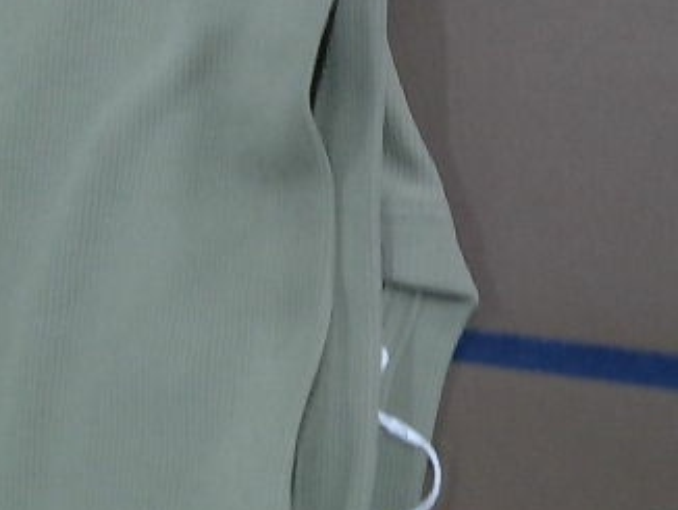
Prompt: What's the distance from my viewpoint to the spot at (x=236, y=117)?
Response: Around 283 millimeters

Prompt: depth of the spot at (x=111, y=96)
Response: Around 296 millimeters

Prompt: What is the depth value of the spot at (x=198, y=477)?
Response: Around 282 millimeters

